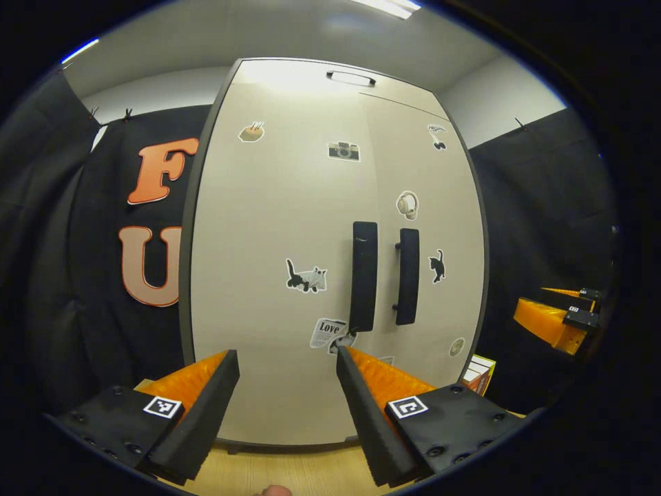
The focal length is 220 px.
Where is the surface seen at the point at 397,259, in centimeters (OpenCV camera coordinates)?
(4.9, 0.9, 15.5)

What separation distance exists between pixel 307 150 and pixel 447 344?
21.5 cm

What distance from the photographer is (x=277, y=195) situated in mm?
137

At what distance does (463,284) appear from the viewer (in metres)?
0.169

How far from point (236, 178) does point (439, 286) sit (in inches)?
7.04

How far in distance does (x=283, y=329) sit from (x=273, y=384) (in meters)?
0.049

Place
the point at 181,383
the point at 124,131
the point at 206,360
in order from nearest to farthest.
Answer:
the point at 181,383, the point at 206,360, the point at 124,131

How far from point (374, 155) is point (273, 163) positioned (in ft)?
0.265

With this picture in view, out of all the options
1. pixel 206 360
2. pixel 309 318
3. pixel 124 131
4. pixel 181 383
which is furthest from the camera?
pixel 124 131

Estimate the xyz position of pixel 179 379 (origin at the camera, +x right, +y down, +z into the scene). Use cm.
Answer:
(-7.0, 7.5, 7.0)

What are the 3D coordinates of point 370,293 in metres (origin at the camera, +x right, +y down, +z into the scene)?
(0.023, 0.029, 0.123)

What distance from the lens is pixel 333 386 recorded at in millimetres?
130

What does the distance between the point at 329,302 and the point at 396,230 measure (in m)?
0.075

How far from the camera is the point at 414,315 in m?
0.137

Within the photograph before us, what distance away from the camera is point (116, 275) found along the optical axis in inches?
12.25

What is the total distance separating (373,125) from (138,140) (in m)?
0.610

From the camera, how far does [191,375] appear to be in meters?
0.078

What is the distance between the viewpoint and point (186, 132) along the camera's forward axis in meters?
0.397

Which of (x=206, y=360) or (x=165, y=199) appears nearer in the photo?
(x=206, y=360)

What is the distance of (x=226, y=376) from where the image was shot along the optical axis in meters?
0.092

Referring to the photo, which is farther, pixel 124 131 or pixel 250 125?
pixel 124 131

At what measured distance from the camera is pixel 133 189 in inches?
13.39
